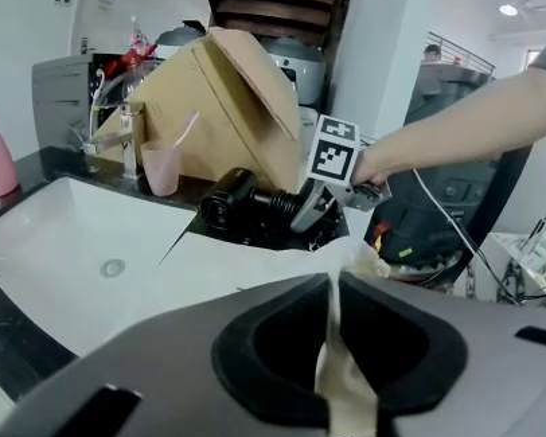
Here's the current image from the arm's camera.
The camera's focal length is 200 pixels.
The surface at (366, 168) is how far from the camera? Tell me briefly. Estimated at 0.261 m.
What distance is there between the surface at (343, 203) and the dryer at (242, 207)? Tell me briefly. Approximately 0.174 m.
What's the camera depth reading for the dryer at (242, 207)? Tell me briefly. Roughly 0.363 m from the viewpoint.
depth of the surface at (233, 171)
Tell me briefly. Around 0.399 m.
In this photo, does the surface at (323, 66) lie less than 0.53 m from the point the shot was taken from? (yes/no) no
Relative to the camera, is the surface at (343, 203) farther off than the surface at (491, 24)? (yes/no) no
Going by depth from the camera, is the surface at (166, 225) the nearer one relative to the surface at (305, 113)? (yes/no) yes
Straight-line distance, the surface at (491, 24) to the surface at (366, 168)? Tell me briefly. Close to 6.622 m.
